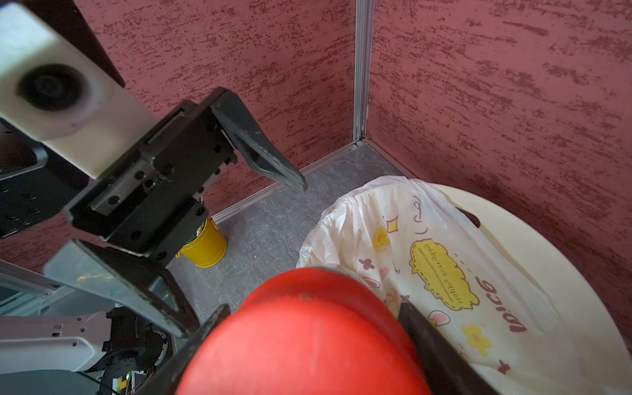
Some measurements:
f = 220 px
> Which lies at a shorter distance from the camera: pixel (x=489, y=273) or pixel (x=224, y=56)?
pixel (x=489, y=273)
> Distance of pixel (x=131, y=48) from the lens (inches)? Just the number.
15.8
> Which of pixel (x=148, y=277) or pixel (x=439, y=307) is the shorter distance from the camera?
pixel (x=148, y=277)
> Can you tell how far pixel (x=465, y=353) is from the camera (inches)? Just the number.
12.0
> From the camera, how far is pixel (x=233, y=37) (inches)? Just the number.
18.6
